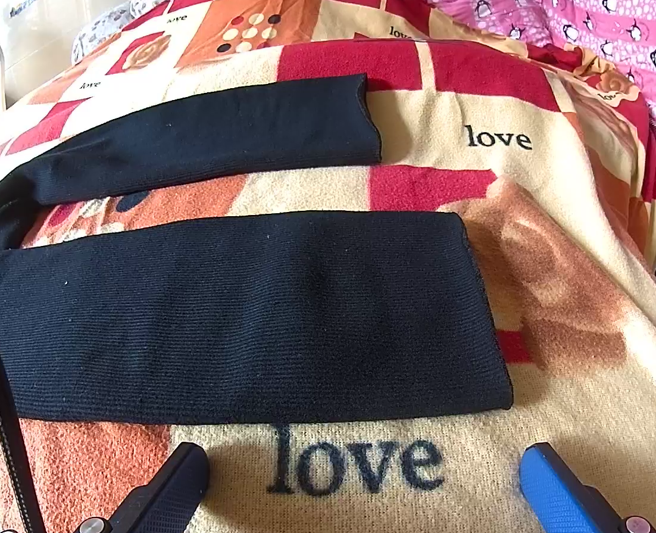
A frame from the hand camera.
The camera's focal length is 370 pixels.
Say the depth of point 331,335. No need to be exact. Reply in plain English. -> Estimated at 127mm.
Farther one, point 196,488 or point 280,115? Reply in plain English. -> Point 280,115 is farther.
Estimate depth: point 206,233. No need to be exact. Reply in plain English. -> Maybe 180mm.
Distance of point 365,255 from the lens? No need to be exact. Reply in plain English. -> That's 158mm.
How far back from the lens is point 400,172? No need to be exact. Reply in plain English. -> 234mm.
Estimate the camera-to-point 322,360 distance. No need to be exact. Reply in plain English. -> It's roughly 119mm from the lens.
